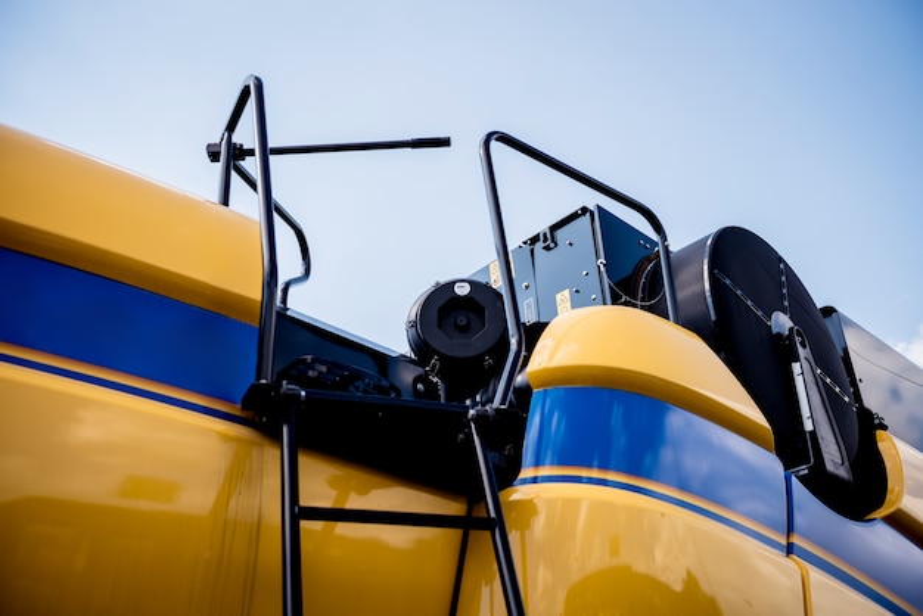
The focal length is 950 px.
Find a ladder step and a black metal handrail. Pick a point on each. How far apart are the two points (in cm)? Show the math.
Ladder step: pixel (395, 518), depth ≈ 204.9 cm
Black metal handrail: pixel (504, 252), depth ≈ 262.5 cm
Difference across the image ≈ 66.3 cm
Depth difference = 262.5 − 204.9 = 57.6 cm
Total distance = √(difference across the image² + depth difference²) = √(66.3² + 57.6²) = 87.8 cm
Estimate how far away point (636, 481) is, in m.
2.333
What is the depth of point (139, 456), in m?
1.907
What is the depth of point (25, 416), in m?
1.830
